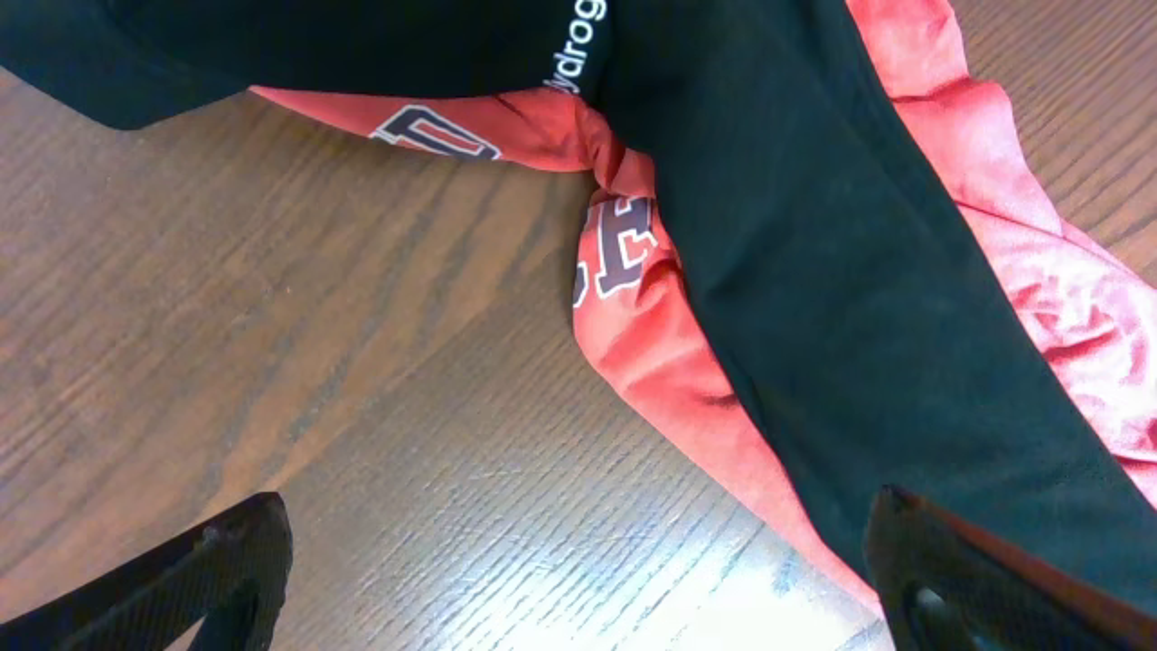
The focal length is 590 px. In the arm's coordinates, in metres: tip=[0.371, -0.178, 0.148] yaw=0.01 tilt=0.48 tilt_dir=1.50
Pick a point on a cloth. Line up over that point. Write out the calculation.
Cloth: at (1081, 301)
Going straight down, the gripper lands at: (558, 423)
Offset right in the image ≈ 0.225 m
Offset up in the image ≈ 0.054 m
Image right, in the arm's axes = (cos(yaw), sin(yaw)) = (cos(0.01), sin(0.01)) = (1.000, 0.010)
Image up, in the arm's axes = (-sin(yaw), cos(yaw)) = (-0.010, 1.000)
Move = offset right · image right + offset up · image up = 0.225 · (1.000, 0.010) + 0.054 · (-0.010, 1.000) = (0.224, 0.056) m
Target = tip + move = (0.371, -0.178) + (0.224, 0.056) = (0.595, -0.122) m
Distance to move = √(0.224² + 0.056²) = 0.231 m
Already lined up (within 0.02 m)? 0.231 ≥ 0.02, so no
